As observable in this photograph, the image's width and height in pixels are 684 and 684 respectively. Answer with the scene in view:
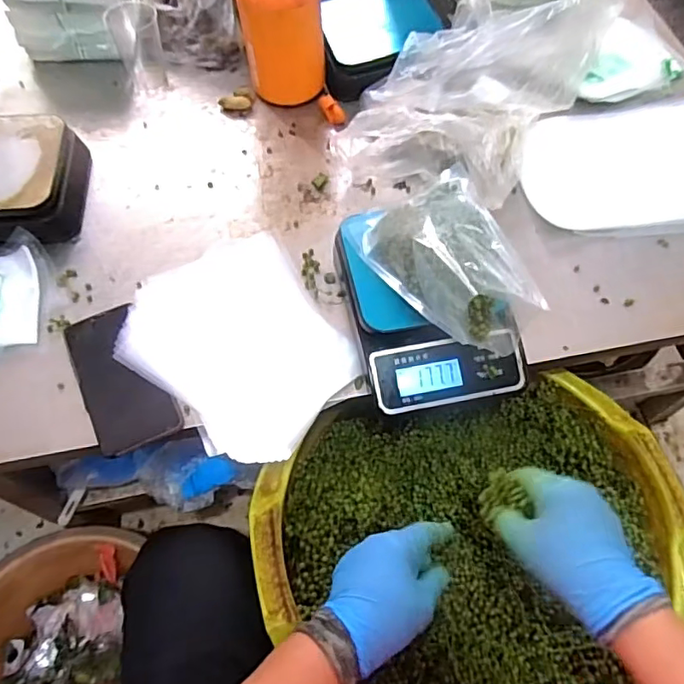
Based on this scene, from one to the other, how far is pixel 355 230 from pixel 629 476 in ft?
1.27

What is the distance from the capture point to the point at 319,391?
0.54m

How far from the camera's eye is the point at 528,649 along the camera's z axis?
1.661 ft

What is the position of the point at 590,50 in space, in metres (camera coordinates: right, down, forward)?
(0.306, -0.359, 0.691)

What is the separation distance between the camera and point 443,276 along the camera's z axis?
1.534 ft

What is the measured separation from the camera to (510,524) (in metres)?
0.42

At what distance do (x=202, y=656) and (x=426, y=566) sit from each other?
20.0 cm

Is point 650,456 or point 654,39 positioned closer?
point 650,456

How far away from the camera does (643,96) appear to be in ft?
2.51

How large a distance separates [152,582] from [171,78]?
66.0 cm

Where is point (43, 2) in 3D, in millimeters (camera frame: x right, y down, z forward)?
(-384, -436, 723)

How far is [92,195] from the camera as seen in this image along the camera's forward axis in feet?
2.22

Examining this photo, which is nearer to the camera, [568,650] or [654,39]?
[568,650]

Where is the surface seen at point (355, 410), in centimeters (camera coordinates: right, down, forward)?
(1.5, 7.9, 64.3)

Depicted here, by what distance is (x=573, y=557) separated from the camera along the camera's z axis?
0.40 metres

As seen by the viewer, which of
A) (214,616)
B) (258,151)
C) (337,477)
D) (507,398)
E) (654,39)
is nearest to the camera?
(214,616)

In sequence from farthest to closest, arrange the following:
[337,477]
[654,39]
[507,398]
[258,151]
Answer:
1. [654,39]
2. [258,151]
3. [507,398]
4. [337,477]

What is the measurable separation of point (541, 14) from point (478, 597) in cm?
64.5

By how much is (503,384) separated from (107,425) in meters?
0.37

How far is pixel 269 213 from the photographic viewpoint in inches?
25.95

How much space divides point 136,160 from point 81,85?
17.2cm

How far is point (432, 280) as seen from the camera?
482mm
